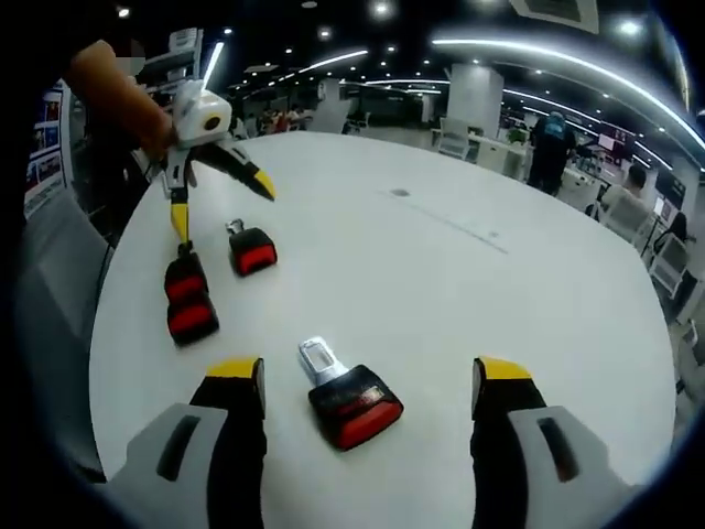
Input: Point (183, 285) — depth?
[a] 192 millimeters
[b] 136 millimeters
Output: a
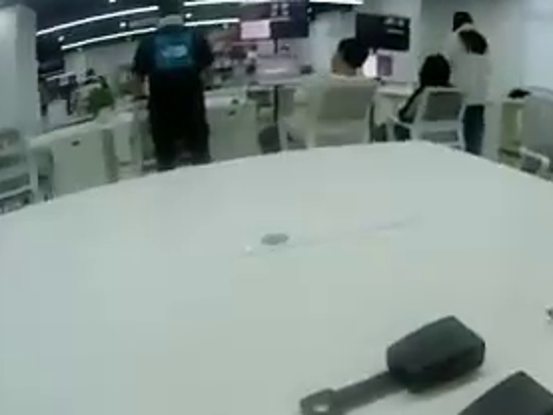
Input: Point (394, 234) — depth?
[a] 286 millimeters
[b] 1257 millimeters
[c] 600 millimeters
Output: c
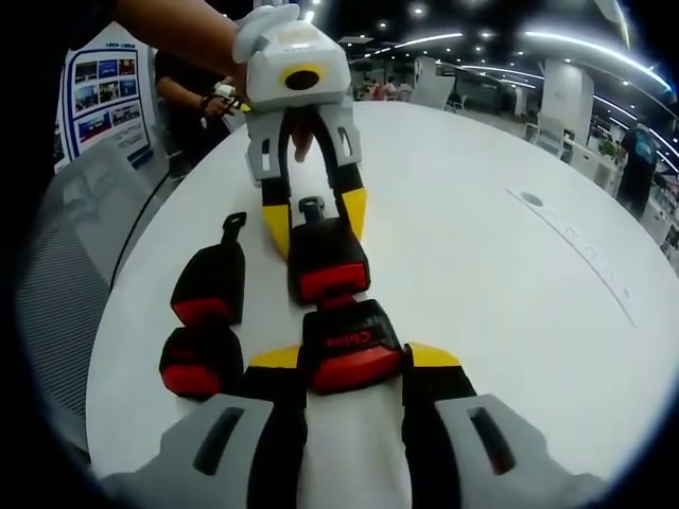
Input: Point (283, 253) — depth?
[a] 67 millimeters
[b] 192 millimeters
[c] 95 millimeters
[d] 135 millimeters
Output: b
